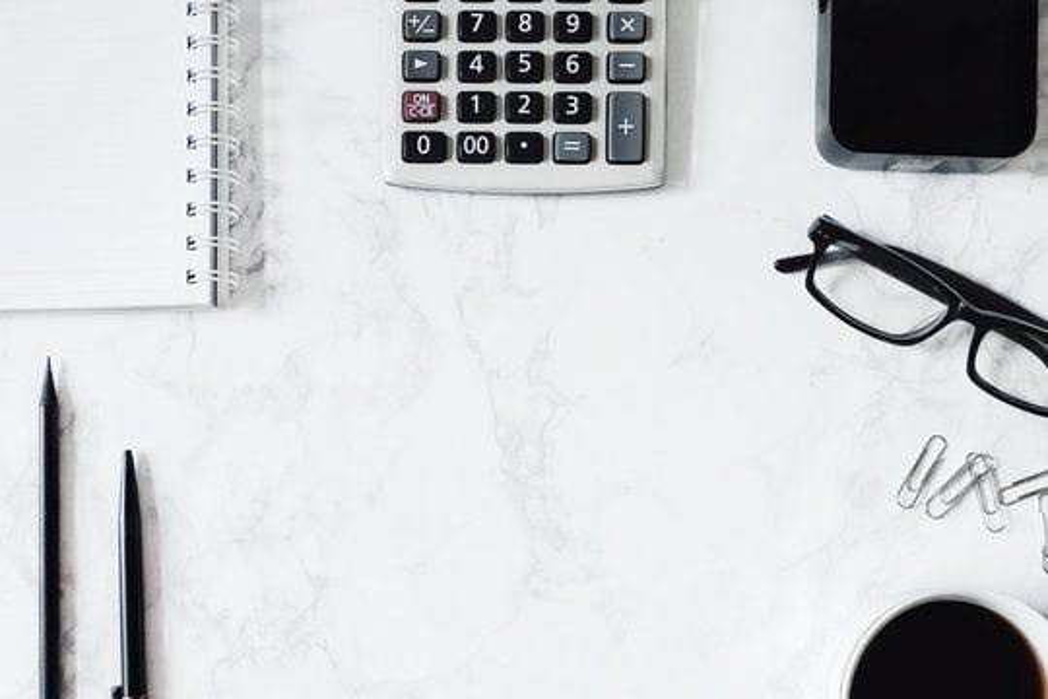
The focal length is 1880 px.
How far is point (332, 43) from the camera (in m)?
0.70
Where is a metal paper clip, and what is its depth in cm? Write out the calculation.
Position in the image: (990, 498)
Edge pixels: (984, 455), (996, 532)
Size in the image = √((996 − 984)² + (532 − 455)²) = 78 px
True size ≈ 2.9 cm
Depth = focal length × true size / size in the image = 1880 × 2.9 / 78 = 69.9 cm
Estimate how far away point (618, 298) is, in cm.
69.9
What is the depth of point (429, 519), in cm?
69.9
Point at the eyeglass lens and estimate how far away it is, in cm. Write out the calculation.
Position in the image: (876, 292)
Edge pixels: (818, 263), (938, 323)
Size in the image = √((938 − 818)² + (323 − 263)²) = 134 px
True size ≈ 5.0 cm
Depth = focal length × true size / size in the image = 1880 × 5.0 / 134 = 70.1 cm
